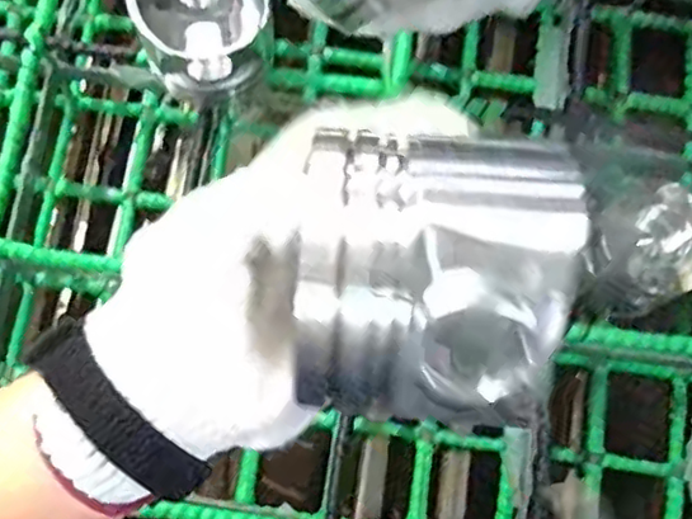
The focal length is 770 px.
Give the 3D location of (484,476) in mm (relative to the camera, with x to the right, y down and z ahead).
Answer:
(106, 168, 586)

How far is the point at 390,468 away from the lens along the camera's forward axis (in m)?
0.581

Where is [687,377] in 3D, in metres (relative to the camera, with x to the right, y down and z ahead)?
(0.267, 0.094, 0.607)

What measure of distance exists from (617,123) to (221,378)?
503 millimetres

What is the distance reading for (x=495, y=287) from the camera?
0.675 feet

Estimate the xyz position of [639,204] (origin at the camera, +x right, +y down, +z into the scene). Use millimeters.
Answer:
(212, -38, 569)

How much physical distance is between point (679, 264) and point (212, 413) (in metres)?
0.429

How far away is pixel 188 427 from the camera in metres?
0.256

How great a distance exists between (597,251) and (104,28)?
0.449 metres

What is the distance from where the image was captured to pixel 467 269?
0.676 feet

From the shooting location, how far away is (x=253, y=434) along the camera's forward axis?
0.876 ft

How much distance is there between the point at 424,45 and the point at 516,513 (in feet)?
1.324

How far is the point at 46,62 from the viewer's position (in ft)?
1.907

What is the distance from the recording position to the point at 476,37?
0.671 meters

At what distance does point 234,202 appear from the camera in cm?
24.6

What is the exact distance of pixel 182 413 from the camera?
10.02 inches
